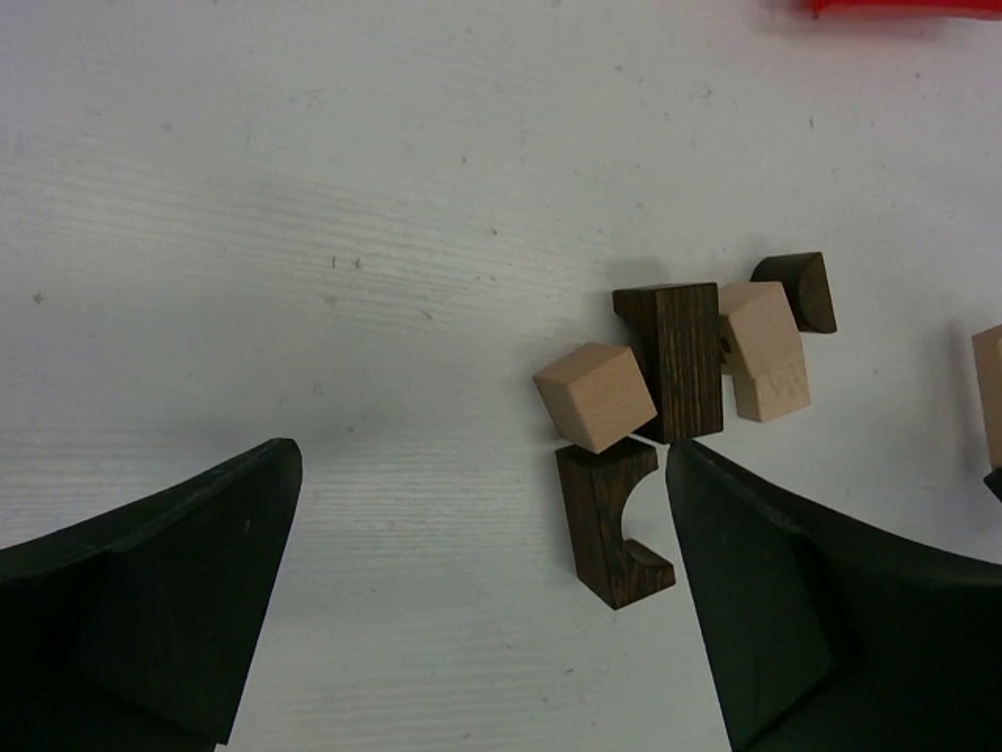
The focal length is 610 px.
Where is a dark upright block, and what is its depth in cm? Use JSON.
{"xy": [686, 357], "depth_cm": 23.4}
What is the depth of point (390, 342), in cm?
22.1
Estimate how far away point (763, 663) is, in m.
0.095
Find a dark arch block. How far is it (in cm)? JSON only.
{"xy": [614, 520], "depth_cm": 23.1}
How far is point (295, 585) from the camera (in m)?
0.219
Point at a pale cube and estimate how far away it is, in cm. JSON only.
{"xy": [595, 397], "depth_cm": 22.2}
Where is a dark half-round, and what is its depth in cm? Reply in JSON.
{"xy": [796, 290], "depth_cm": 25.4}
